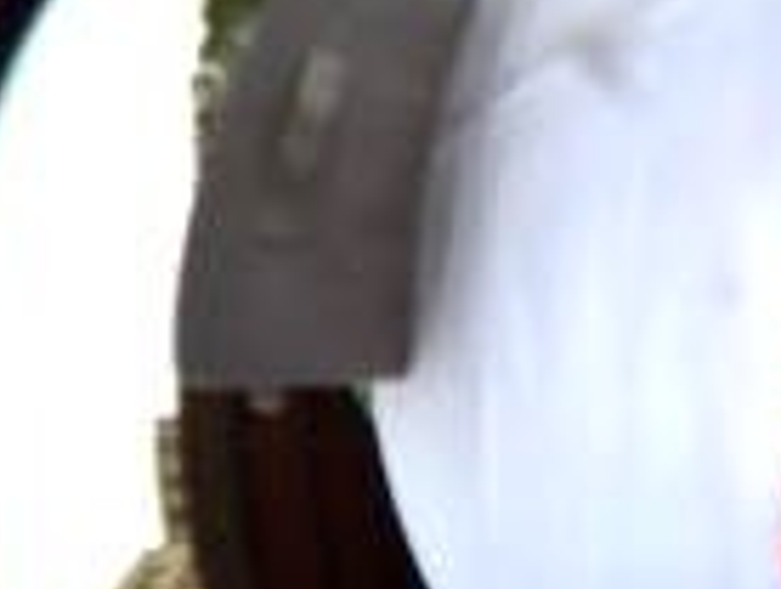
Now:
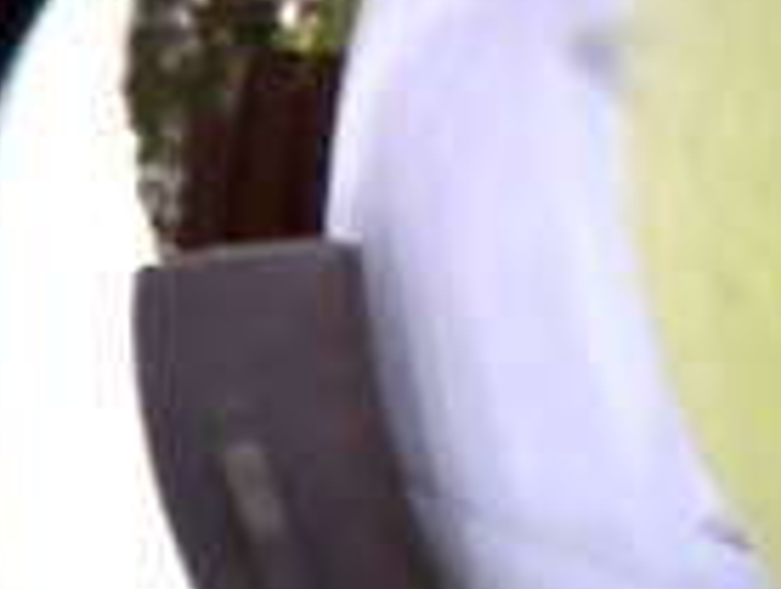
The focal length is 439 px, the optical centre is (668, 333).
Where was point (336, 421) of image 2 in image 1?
[401, 81]
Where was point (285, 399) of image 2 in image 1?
[373, 45]
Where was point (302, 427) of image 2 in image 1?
[374, 70]
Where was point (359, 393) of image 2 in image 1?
[429, 72]
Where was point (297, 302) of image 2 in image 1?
out of view
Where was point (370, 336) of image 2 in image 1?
[455, 42]
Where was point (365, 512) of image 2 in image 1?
[384, 161]
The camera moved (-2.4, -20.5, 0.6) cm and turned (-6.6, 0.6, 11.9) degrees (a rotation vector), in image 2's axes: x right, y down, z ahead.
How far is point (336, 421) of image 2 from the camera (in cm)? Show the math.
In image 1: (401, 81)
Lens distortion: too large to triangulate
Depth by eye ≈ 21.1 cm
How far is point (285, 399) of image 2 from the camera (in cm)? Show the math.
In image 1: (373, 45)
Lens distortion: too large to triangulate
Depth by eye ≈ 18.9 cm
